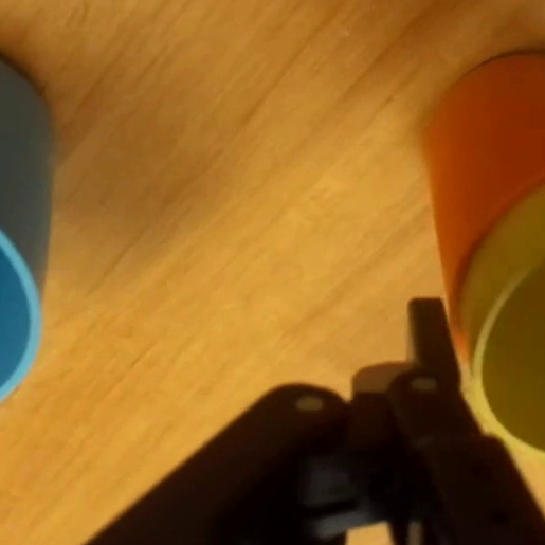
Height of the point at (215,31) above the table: 0 centimeters
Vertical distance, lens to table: 22 centimeters
